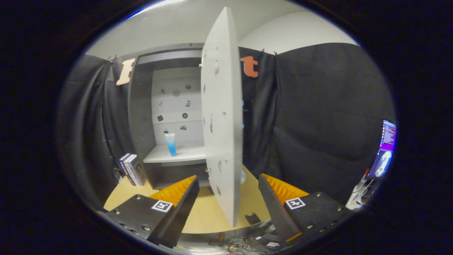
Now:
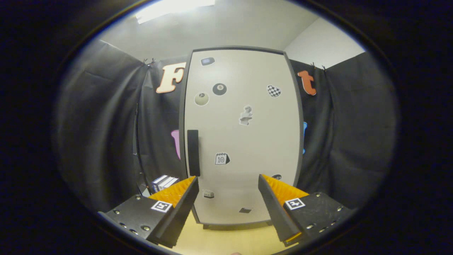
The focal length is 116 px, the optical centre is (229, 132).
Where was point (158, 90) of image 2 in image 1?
[117, 83]
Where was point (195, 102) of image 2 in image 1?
moved
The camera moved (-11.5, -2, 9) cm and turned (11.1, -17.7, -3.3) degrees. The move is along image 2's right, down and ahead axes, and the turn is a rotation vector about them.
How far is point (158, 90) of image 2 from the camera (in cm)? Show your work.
Match in image 1: (117, 83)
Lens distortion: too large to triangulate
Depth by eye: about 74.5 cm
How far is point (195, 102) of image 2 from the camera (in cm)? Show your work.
Match in image 1: it moved, so can't triangulate
Depth by eye: about 27.2 cm
